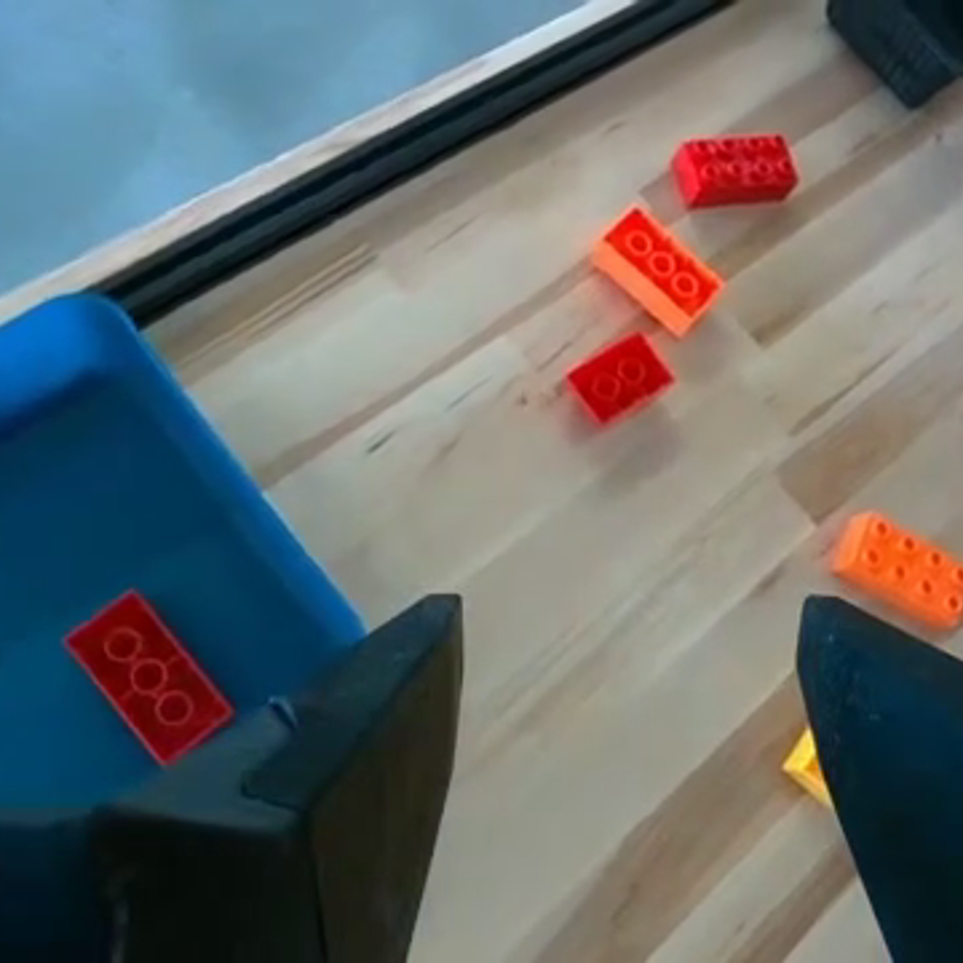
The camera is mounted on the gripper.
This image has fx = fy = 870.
### Starting from the centre of the picture, which direction leads toward the small red block at (172, 707), right or left?
Left

### Looking from the camera, should the label 'the long orange block at (892, 563) is on the left of the small red block at (172, 707)' be rejected?
Yes

### Sideways bump of the long orange block at (892, 563) with the gripper: trailing edge is left or right, camera view?
Left

